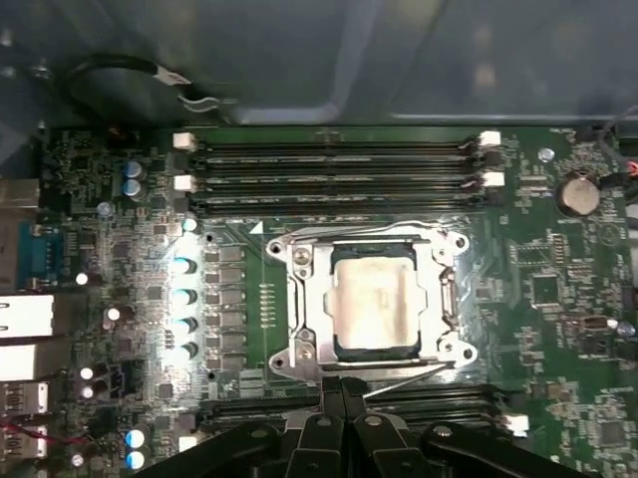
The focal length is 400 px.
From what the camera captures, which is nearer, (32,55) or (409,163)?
(32,55)

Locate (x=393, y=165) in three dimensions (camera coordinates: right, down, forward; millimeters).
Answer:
(39, -40, 202)

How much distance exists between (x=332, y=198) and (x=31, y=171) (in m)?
0.144

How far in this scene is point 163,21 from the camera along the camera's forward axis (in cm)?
12.9

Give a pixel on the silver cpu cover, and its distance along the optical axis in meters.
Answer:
(301,300), 0.190 meters

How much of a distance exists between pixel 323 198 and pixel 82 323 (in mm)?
129

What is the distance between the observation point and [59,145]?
0.633 feet

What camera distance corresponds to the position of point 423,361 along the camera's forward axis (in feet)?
0.629

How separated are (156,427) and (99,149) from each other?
0.137 meters

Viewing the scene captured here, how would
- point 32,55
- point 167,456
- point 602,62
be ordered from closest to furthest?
point 32,55, point 602,62, point 167,456

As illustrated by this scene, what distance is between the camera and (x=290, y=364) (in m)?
0.189

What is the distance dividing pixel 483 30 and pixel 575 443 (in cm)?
20.0

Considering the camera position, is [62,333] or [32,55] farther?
[62,333]

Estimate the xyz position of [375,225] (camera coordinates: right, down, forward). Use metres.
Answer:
(0.029, -0.009, 0.199)

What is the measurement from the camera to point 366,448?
0.093 metres

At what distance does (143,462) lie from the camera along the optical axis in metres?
0.175

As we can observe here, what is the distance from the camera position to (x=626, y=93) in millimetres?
184

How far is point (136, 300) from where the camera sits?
0.188 meters
